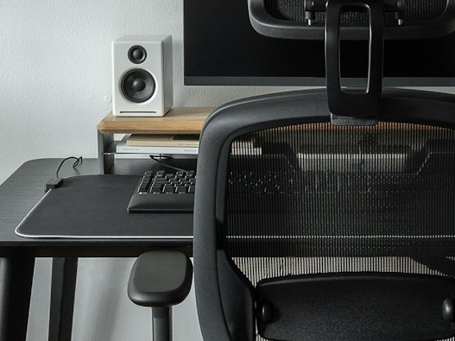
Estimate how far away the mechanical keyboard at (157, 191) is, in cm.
215.0
